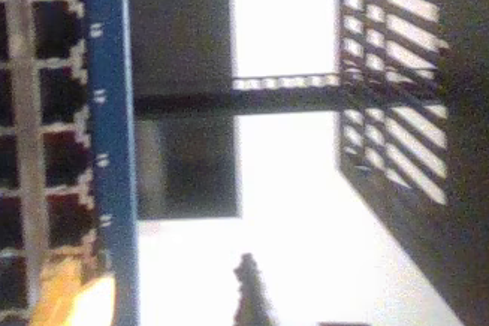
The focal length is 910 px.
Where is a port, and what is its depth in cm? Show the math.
Location: (62, 90)
Opposite edges: (62, 69), (62, 121)
Size in pixels = 121 − 69 = 52 px
Physical size ≈ 1.1 cm
Distance from the camera = focal length × physical size / size in pixels = 910 × 1.1 / 52 = 19.3 cm
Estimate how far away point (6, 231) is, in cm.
19.7
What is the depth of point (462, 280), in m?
0.417
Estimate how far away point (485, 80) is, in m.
0.377
